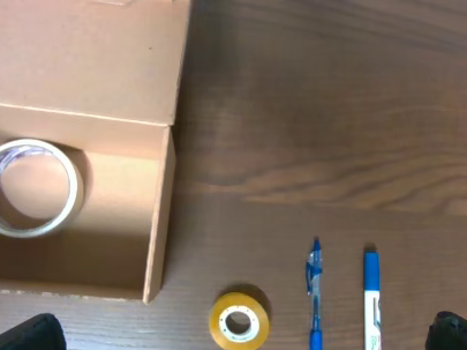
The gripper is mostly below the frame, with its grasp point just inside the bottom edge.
What forward advance puts the fingertips level with the box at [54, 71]?
23.3cm.

How far forward is the white roll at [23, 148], measured from the fingertips along where the gripper points?
26.5cm.

Is the gap between the fingertips and the pen at [313, 270] smaller than 40cm? (yes/no)
Yes.

Say whether I should move up or down, in my camera's view, to point at the box.
Up.

